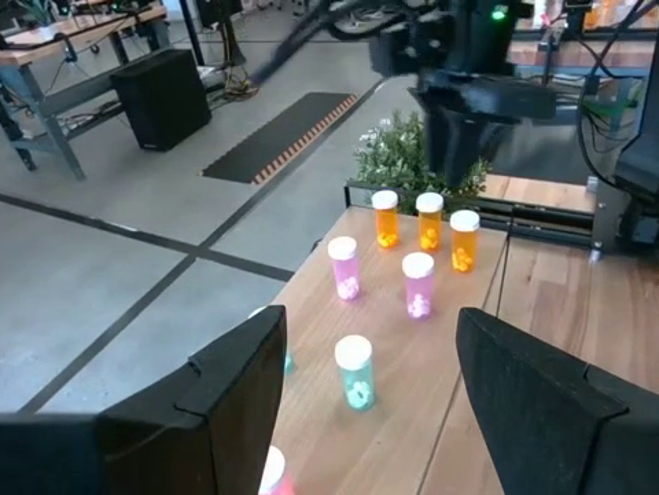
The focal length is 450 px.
- the surface at <584, 333> camera depth: 0.54 meters
- camera depth of the surface at <44, 140>: 3.26 meters
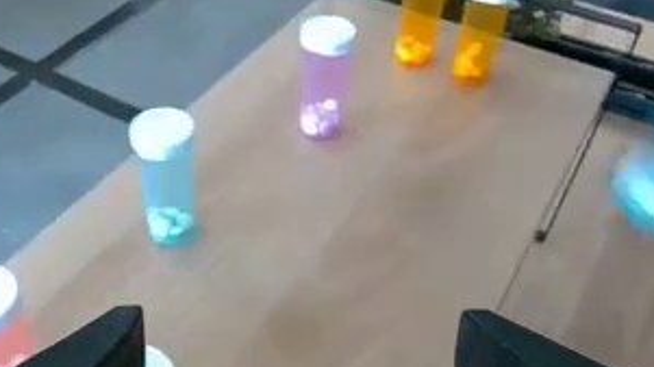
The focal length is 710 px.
- the surface at <261, 207> camera depth: 0.34 meters
- camera depth of the surface at <196, 27>: 2.32 meters
